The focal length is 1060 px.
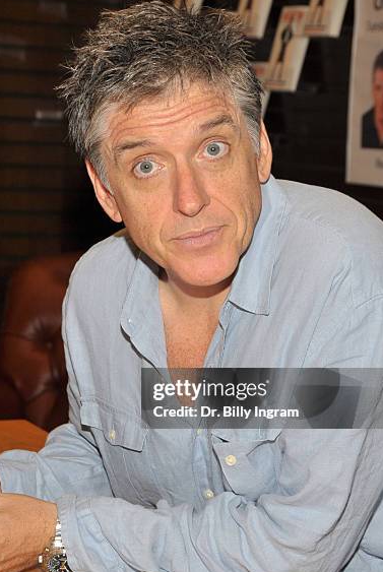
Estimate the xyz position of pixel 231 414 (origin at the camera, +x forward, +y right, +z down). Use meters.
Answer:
(1.88, 0.07, 0.23)

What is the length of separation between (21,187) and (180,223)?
9.46 feet

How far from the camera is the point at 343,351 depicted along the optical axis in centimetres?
172

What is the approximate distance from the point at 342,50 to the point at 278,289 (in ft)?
5.68

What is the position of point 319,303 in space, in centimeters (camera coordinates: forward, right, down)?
(176, 21, 3)

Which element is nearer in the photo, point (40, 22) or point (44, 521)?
point (44, 521)

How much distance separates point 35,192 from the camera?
4.62 m

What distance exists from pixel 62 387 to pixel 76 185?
50.6 inches

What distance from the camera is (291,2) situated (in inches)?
145

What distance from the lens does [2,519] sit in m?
1.74

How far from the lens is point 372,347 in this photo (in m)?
1.70

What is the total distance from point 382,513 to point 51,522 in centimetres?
59

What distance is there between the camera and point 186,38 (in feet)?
5.92

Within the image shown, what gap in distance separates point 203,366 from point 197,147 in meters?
0.43

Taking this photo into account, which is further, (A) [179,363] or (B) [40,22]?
(B) [40,22]

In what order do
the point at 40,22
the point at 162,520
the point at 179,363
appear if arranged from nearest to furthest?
the point at 162,520 → the point at 179,363 → the point at 40,22

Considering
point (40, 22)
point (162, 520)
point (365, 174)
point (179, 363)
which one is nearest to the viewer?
point (162, 520)

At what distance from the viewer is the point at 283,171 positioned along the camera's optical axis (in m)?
3.79

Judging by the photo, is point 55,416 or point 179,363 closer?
point 179,363

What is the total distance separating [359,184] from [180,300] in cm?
135

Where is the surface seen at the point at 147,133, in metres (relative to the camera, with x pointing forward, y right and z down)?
(1.79, -0.07, -0.26)

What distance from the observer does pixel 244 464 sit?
5.95 ft

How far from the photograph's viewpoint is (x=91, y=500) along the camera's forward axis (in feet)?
5.87
